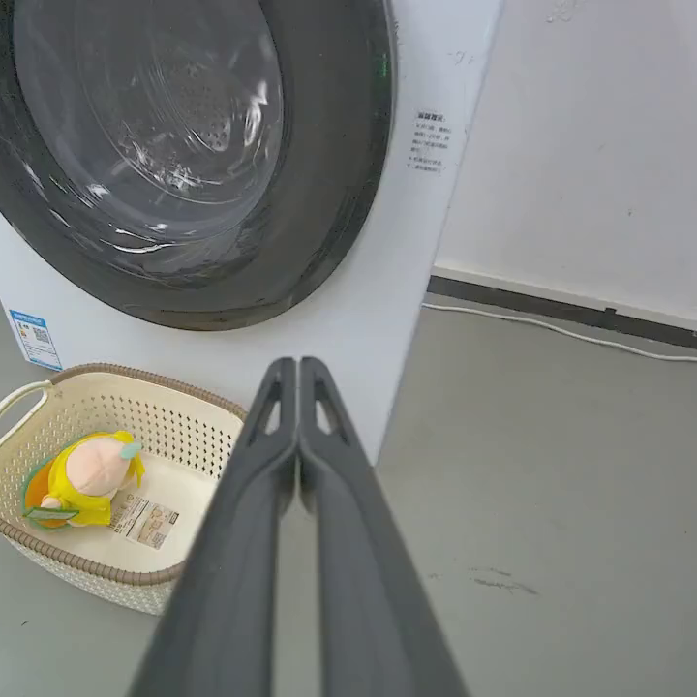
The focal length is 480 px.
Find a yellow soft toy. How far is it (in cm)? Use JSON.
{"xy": [75, 485], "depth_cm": 52.3}
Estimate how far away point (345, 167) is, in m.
0.39
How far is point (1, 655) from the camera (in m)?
0.50
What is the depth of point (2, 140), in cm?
51.8
